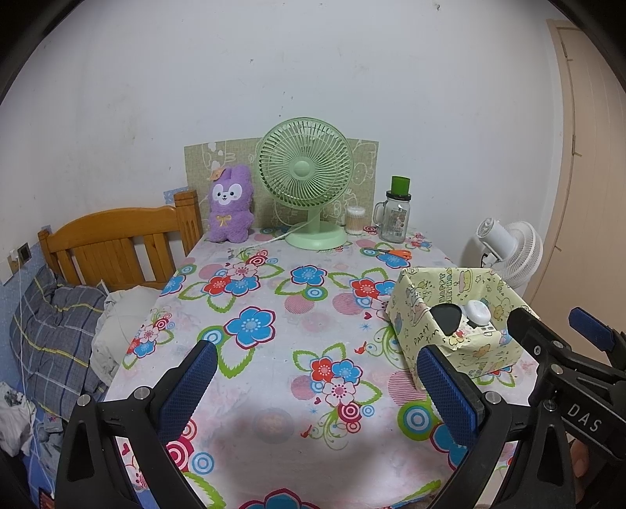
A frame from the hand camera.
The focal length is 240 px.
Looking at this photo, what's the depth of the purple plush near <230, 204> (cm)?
60.0

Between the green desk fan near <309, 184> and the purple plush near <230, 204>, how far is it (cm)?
24.3

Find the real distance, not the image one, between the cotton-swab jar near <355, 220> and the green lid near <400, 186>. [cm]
17.0

